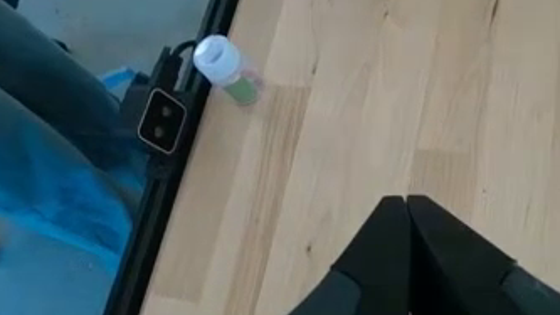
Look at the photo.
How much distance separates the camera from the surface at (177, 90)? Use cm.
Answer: Approximately 48.3 centimetres
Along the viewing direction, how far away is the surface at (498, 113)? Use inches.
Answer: Approximately 14.9 inches
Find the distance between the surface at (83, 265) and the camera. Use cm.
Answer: Approximately 148.7 centimetres
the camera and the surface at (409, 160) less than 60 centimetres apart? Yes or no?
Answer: Yes
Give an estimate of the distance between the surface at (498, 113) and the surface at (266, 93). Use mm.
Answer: Approximately 193 millimetres
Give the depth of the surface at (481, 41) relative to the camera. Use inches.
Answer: Approximately 15.8 inches
